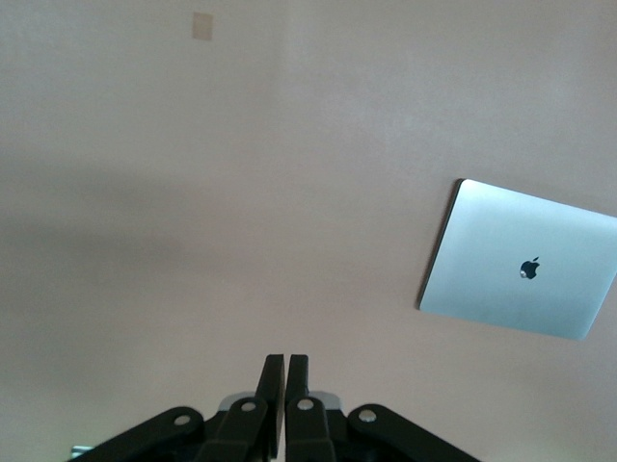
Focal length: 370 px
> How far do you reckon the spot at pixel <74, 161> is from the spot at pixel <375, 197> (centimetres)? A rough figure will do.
Roughly 40 centimetres in a straight line.
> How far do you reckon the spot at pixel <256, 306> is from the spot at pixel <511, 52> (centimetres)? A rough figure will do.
Roughly 50 centimetres in a straight line.
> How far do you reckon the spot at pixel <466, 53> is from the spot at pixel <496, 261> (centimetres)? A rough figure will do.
Roughly 30 centimetres in a straight line.
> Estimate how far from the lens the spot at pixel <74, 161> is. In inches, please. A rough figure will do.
The spot at pixel <74, 161> sits about 19 inches away.
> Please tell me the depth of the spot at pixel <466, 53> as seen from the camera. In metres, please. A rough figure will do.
About 0.49 metres.
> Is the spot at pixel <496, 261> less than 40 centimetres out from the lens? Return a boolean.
False
